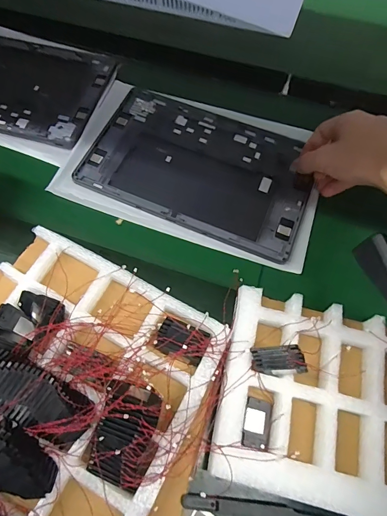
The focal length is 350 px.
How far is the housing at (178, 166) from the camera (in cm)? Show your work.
Opposite edges: (101, 131), (306, 209)
Real size ≈ 26.0 cm
Apparent size = √((306 - 101)² + (209 - 131)²) = 219 px
Distance = focal length × real size / apparent size = 350 × 26.0 / 219 = 41.6 cm
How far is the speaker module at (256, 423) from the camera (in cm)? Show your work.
Opposite edges: (259, 399), (252, 449)
Real size ≈ 4.1 cm
Apparent size = √((259 - 252)² + (449 - 399)²) = 50 px
Distance = focal length × real size / apparent size = 350 × 4.1 / 50 = 28.7 cm
